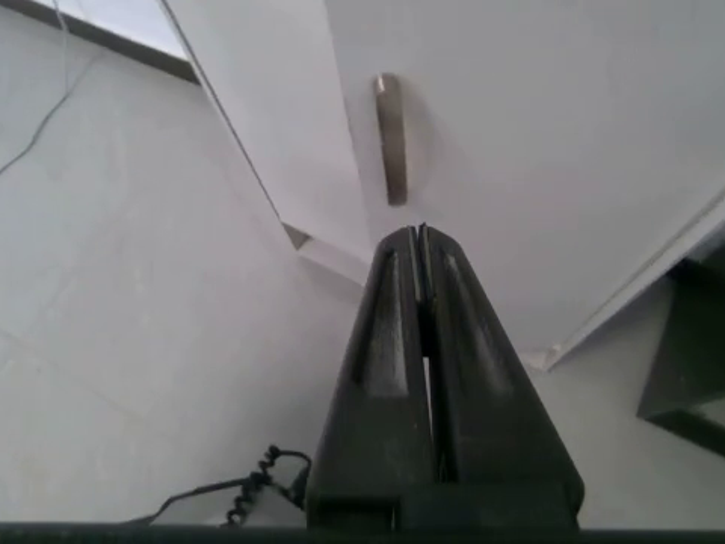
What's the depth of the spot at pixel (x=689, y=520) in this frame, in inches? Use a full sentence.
The spot at pixel (x=689, y=520) appears at a camera distance of 28.1 inches.
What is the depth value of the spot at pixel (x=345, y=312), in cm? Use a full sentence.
Along the camera's viewing axis, the spot at pixel (x=345, y=312) is 89.4 centimeters out.
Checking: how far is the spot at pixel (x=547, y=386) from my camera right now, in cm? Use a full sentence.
The camera sees the spot at pixel (x=547, y=386) at a depth of 81.6 centimeters.
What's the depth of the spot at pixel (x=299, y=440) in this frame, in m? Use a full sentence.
In this image, the depth of the spot at pixel (x=299, y=440) is roughly 0.839 meters.
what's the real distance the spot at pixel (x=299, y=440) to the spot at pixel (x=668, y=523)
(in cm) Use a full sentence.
The Euclidean distance from the spot at pixel (x=299, y=440) to the spot at pixel (x=668, y=523) measures 58.3 centimeters.
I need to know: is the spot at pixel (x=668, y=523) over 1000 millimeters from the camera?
No.
